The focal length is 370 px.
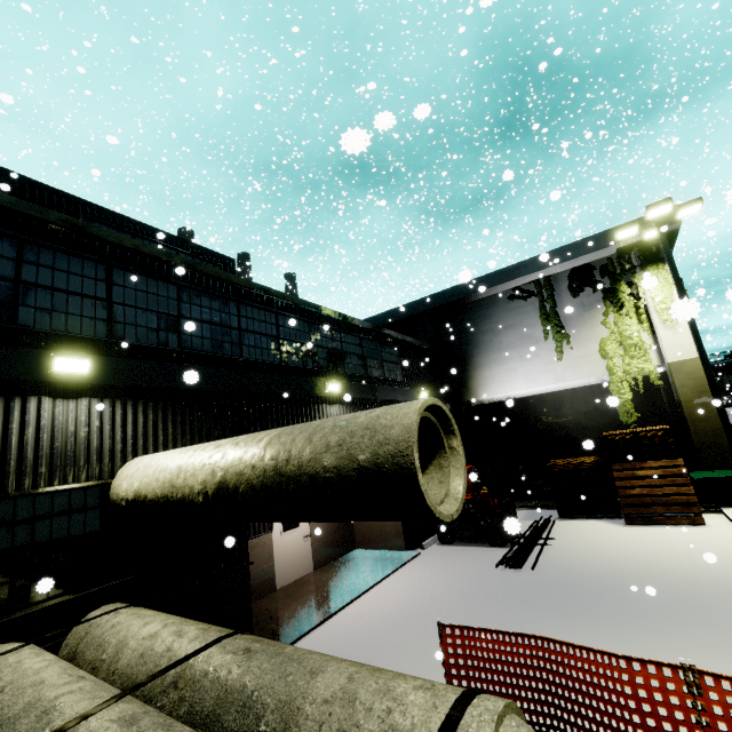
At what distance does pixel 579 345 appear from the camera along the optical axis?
52.4ft

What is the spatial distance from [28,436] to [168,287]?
3.54m

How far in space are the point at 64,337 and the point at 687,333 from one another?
18.4m

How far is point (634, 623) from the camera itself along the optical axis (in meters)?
6.22

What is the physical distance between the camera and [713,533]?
991 centimetres

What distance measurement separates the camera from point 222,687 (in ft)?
10.1

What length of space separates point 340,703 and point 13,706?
9.47ft

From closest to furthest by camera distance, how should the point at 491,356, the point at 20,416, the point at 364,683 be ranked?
the point at 364,683 → the point at 20,416 → the point at 491,356

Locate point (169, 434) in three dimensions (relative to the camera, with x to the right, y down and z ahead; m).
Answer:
(-3.53, 1.23, 6.59)

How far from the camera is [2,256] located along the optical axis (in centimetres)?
536

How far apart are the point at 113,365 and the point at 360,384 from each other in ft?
23.4

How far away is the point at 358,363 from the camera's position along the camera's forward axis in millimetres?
12414

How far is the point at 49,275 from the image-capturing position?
578 cm

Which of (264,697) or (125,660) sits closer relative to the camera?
(264,697)

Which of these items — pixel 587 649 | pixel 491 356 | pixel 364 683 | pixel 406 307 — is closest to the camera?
pixel 364 683

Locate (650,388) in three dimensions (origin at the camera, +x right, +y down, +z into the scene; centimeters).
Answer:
(1366, 107, 1759)

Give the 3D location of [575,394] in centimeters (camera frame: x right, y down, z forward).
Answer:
(1108, 148, 1933)

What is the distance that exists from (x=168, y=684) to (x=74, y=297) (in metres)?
5.65

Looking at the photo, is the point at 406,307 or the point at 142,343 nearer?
the point at 142,343

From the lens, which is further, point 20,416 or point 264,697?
point 20,416

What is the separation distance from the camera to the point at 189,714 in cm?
307

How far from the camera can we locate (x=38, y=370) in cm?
528

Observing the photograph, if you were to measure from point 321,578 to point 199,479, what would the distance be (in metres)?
7.69
